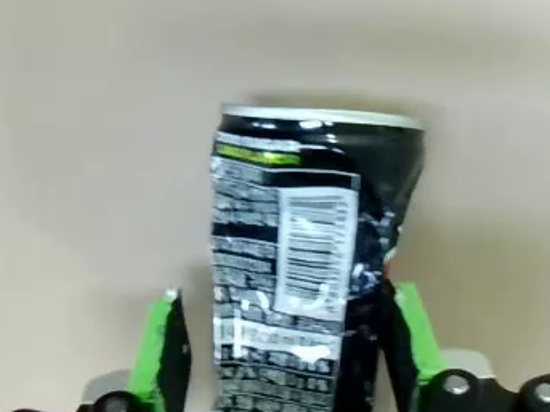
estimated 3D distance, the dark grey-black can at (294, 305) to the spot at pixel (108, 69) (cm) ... 10
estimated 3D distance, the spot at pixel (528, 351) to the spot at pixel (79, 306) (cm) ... 14
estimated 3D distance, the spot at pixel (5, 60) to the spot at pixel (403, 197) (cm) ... 14
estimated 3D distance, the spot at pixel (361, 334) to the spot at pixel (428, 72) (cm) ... 8
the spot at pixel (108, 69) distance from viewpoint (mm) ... 174
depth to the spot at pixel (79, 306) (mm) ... 186
